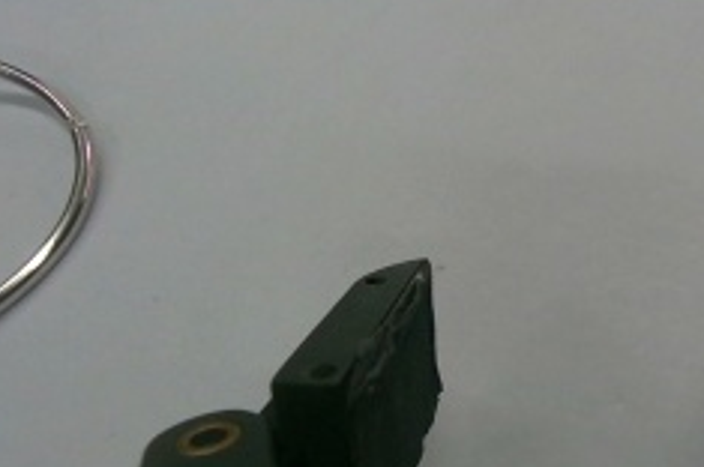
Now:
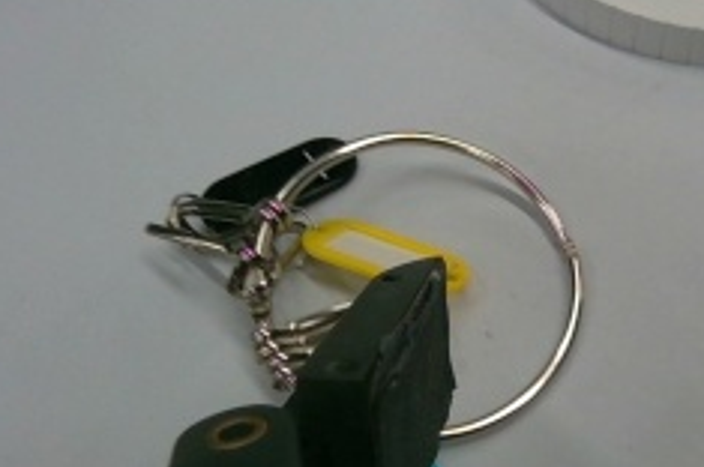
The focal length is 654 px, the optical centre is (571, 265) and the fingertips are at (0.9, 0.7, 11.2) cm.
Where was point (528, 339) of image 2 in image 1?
[32, 228]
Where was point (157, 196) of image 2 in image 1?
out of view
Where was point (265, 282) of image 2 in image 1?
out of view
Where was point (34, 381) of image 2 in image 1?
out of view
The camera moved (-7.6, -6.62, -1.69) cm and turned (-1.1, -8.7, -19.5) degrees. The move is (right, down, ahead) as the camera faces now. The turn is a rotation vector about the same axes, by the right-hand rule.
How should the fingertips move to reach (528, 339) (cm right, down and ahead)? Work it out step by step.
In image 1: (32, 228)
Lens distortion: small
Without the rotation = (32, 228) rotated by (1.1, 8.7, 19.5) degrees = (218, 75)
Parallax in x = 218 − 528 = -310 px
Pixels from centre = 218 − 571 = -353 px
Depth = (focal length × move right − pixels from centre × move ahead) ÷ parallax = (654 × (-7.6) − (-353) × (-1.69)) ÷ (-310) = (-4970.4 − 596.57) ÷ (-310) = -5566.97 ÷ (-310) = 18.0 cm
Right of the camera = (x − centre x) × depth ÷ focal length = (528 − 571) × 18.0 ÷ 654 = -1.2 cm
Down from the camera = (y − centre y) × depth ÷ focal length = (339 − 265) × 18.0 ÷ 654 = 2.0 cm
Offset = (right, down, depth) − fingertips = (-1.2, 2.0, 18.0) − (0.9, 0.7, 11.2) = (-2.1, 1.3, 6.8) cm
Between the fingers? no
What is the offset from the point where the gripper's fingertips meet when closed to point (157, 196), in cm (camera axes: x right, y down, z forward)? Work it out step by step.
In image 1: out of view, so can't triangulate
Depth by eye ≈ 19.4 cm
Right of the camera = (x − centre x) × depth ÷ focal length = (157 − 571) × 19.4 ÷ 654 = -12.3 cm
Down from the camera = (y − centre y) × depth ÷ focal length = (196 − 265) × 19.4 ÷ 654 = -2.0 cm
Offset = (right, down, depth) − fingertips = (-12.3, -2.0, 19.4) − (0.9, 0.7, 11.2) = (-13.2, -2.7, 8.2) cm
Between the fingers? no
